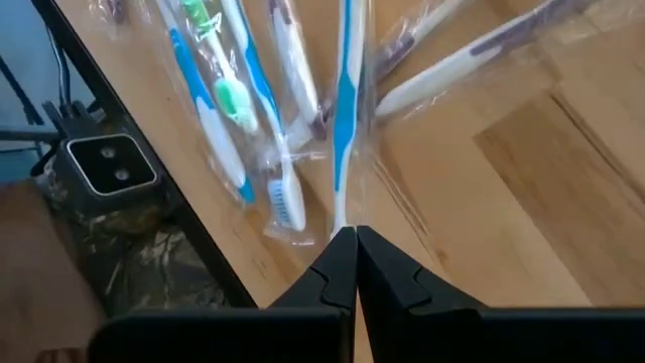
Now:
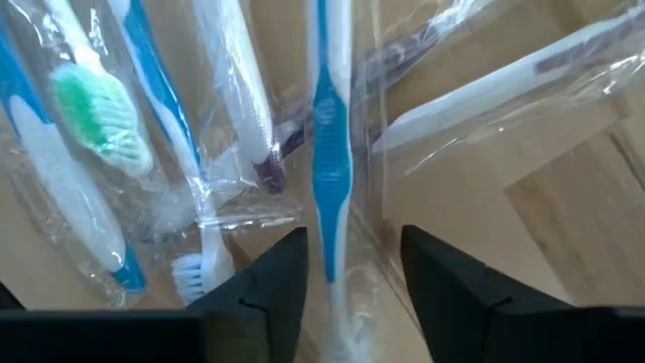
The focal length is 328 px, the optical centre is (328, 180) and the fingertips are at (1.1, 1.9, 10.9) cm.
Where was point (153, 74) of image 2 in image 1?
[258, 79]
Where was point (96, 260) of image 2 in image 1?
[231, 181]
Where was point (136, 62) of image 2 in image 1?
[250, 74]
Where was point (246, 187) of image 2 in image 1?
[304, 137]
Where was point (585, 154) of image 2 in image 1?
[531, 109]
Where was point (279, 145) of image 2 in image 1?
[322, 113]
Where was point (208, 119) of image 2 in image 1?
[285, 101]
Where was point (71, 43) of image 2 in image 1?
[222, 67]
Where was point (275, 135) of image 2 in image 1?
[319, 108]
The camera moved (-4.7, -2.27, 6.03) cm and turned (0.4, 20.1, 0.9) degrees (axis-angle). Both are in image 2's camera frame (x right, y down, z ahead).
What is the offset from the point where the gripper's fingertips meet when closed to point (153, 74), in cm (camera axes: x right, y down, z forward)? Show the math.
In image 1: (258, 79)
Lens distortion: small
With the camera's turn undone = (258, 79) rotated by (-0.4, -20.1, -0.9) degrees = (120, 68)
Disparity in x = 120 - 153 = -33 px
Pixels from centre = 120 - 328 = -208 px
Depth = (focal length * move right - pixels from centre * move ahead) / disparity = (328 * (-4.7) - (-208) * 6.03) / (-33) = (-1541.6 - (-1254.24)) / (-33) = -287.36 / (-33) = 8.7 cm
Right of the camera = (x - centre x) * depth / focal length = (153 - 328) * 8.7 / 328 = -4.6 cm
Down from the camera = (y - centre y) * depth / focal length = (74 - 180) * 8.7 / 328 = -2.8 cm
From the fingertips = (right, down, depth) - fingertips = (-4.6, -2.8, 8.7) - (1.1, 1.9, 10.9) = (-5.7, -4.7, -2.2) cm
Between the fingers? no
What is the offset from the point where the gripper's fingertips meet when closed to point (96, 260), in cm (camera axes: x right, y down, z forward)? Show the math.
In image 1: (231, 181)
Lens distortion: small
With the camera's turn undone = (231, 181) rotated by (-0.4, -20.1, -0.9) degrees = (85, 187)
Disparity in y = 187 - 260 = -73 px
Pixels from centre = 187 - 180 = 7 px
Depth = (focal length * move down - pixels from centre * move ahead) / disparity = (328 * (-2.27) - 7 * 6.03) / (-73) = (-744.56 - 42.21) / (-73) = -786.77 / (-73) = 10.8 cm
Right of the camera ~ -7.8 cm
Down from the camera ~ 2.7 cm
From the fingertips = (right, down, depth) - fingertips = (-7.8, 2.7, 10.8) - (1.1, 1.9, 10.9) = (-8.9, 0.8, -0.1) cm
Between the fingers? no
